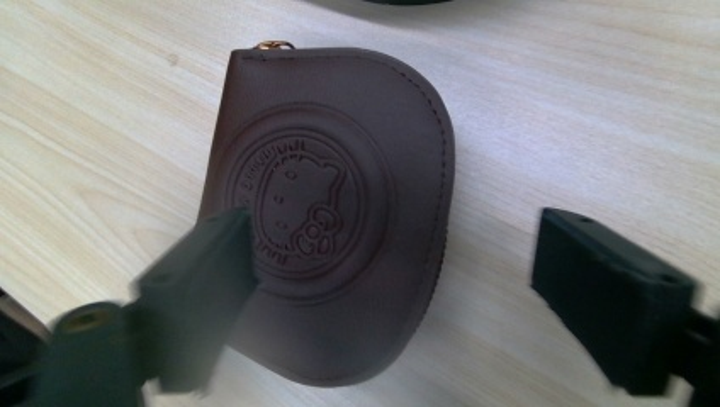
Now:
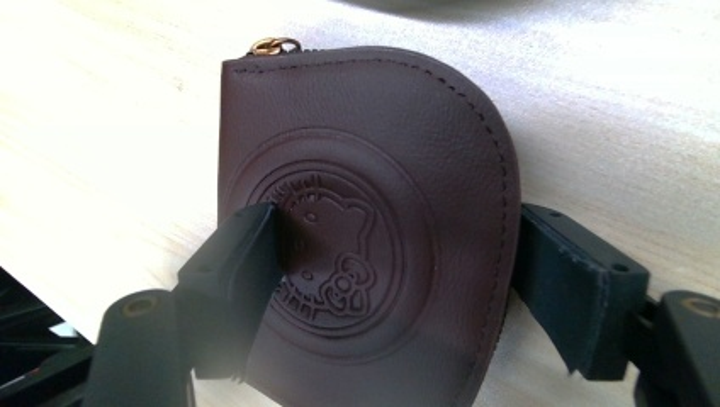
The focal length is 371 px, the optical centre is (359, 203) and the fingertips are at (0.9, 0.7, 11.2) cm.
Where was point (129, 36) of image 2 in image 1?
[134, 18]
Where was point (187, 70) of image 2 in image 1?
[185, 49]
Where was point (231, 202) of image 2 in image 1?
[222, 162]
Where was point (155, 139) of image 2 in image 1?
[142, 106]
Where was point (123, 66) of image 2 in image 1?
[122, 42]
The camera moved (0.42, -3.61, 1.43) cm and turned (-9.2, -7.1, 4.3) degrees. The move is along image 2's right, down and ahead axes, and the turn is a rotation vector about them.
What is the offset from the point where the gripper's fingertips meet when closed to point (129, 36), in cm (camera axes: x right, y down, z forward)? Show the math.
In image 1: (134, 18)
Lens distortion: small
Corrected for the turn = (134, 18) rotated by (9.2, 7.1, -4.3) degrees = (160, -30)
Shift in y = -30 - 36 = -66 px
Pixels from centre = -30 - 203 = -233 px
Depth = (focal length × move down - pixels from centre × move ahead) / shift = (371 × (-3.61) - (-233) × 1.43) / (-66) = (-1339.31 - (-333.19)) / (-66) = -1006.12 / (-66) = 15.2 cm
Right of the camera ≈ -9.5 cm
Down from the camera ≈ -7.0 cm
Offset = (right, down, depth) - fingertips = (-9.5, -7.0, 15.2) - (0.9, 0.7, 11.2) = (-10.4, -7.7, 4.0) cm
Would closing now pinch that exact spot? no
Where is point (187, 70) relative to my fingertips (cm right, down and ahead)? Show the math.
In image 1: (185, 49)
Lens distortion: small
Corrected for the turn = (185, 49) rotated by (9.2, 7.1, -4.3) degrees = (214, -3)
Shift in y = -3 - 70 = -73 px
Pixels from centre = -3 - 203 = -206 px
Depth = (focal length × move down - pixels from centre × move ahead) / shift = (371 × (-3.61) - (-206) × 1.43) / (-73) = (-1339.31 - (-294.58)) / (-73) = -1044.73 / (-73) = 14.3 cm
Right of the camera = (x - centre x) × depth / focal length = (187 - 359) × 14.3 / 371 = -6.6 cm
Down from the camera = (y - centre y) × depth / focal length = (70 - 203) × 14.3 / 371 = -5.1 cm
Offset = (right, down, depth) - fingertips = (-6.6, -5.1, 14.3) - (0.9, 0.7, 11.2) = (-7.5, -5.8, 3.1) cm
Would closing now pinch that exact spot? no
